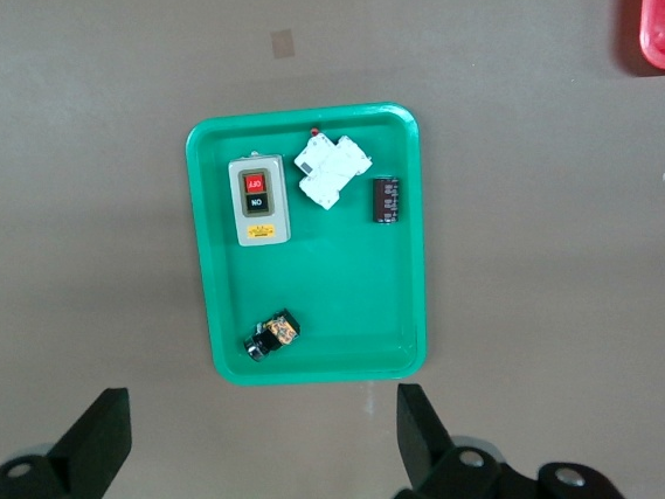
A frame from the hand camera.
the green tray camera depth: 56.3cm
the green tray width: 26.4cm
